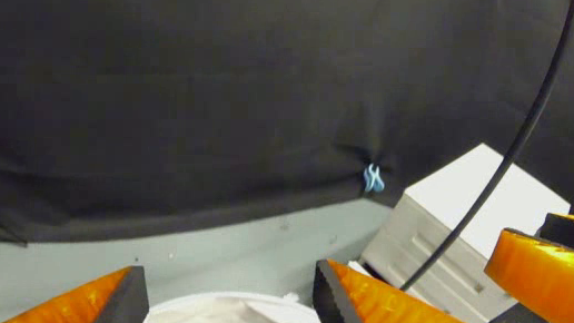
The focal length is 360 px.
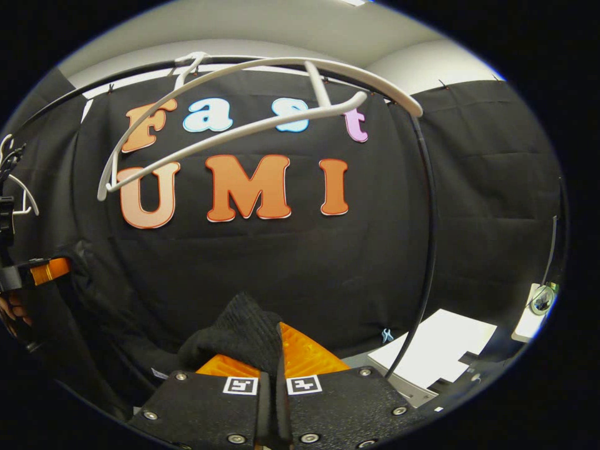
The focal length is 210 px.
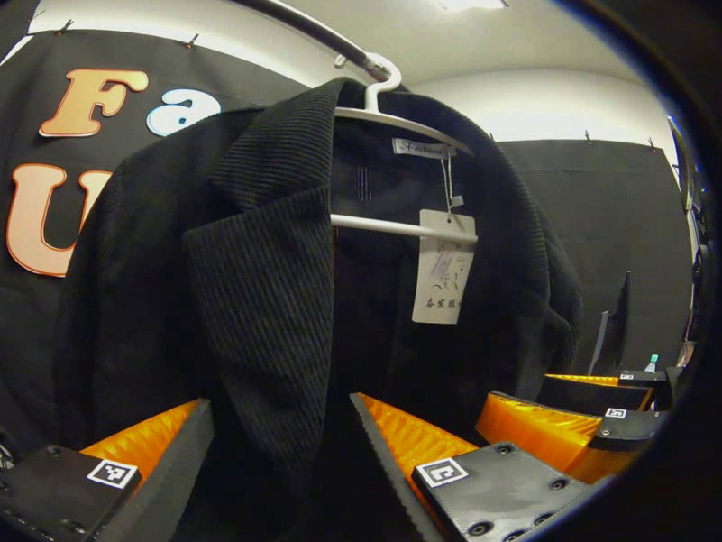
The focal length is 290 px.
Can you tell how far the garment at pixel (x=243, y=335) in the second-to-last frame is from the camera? The distance between the lens and the garment at pixel (x=243, y=335) in the second-to-last frame is 0.100 metres.
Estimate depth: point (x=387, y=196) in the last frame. The image puts point (x=387, y=196) in the last frame at a depth of 0.205 metres.
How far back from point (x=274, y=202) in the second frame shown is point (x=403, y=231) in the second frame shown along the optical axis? With point (x=274, y=202) in the second frame shown set to zero depth, point (x=403, y=231) in the second frame shown sits at 0.394 metres.
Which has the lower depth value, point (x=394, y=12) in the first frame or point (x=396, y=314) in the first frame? Between point (x=394, y=12) in the first frame and point (x=396, y=314) in the first frame, the one closer to the camera is point (x=396, y=314) in the first frame.
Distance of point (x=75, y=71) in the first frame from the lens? Measured from the camera, point (x=75, y=71) in the first frame is 0.605 metres away.
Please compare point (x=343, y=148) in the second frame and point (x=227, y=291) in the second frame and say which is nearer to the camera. Out of point (x=343, y=148) in the second frame and point (x=227, y=291) in the second frame, closest to the camera is point (x=227, y=291) in the second frame.
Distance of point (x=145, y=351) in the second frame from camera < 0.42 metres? No
